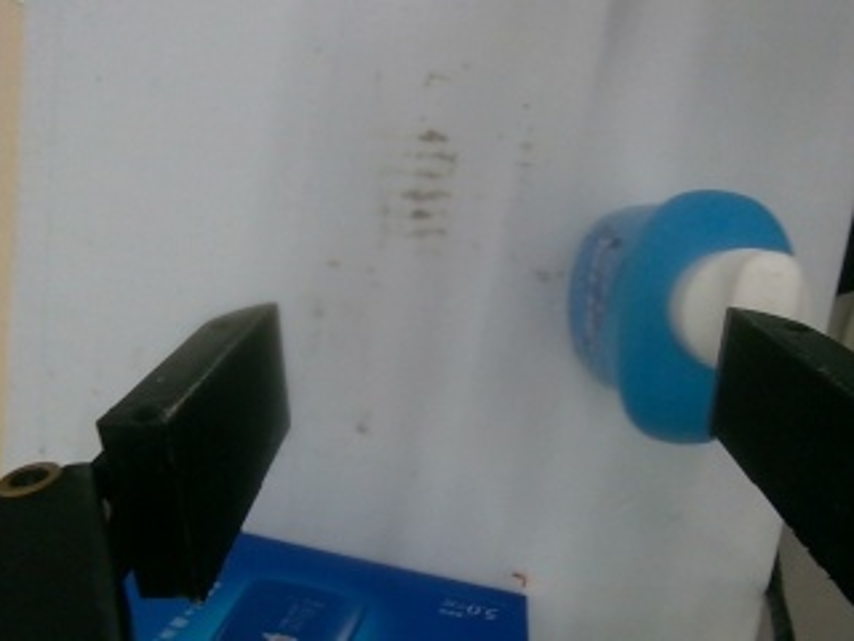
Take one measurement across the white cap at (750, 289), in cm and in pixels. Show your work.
Real size: about 3.5 cm
Opposite edges: (673, 329), (799, 264)
Apparent size = sqrt((799 - 673)^2 + (329 - 264)^2) = 142 px
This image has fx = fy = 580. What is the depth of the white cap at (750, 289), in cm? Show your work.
Distance from the camera = focal length * real size / apparent size = 580 * 3.5 / 142 = 14.3 cm
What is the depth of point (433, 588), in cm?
34.6
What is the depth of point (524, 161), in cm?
33.3
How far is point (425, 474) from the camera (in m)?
0.359
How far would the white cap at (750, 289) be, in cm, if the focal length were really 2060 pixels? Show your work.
Distance from the camera = focal length * real size / apparent size = 2060 * 3.5 / 142 = 50.8 cm
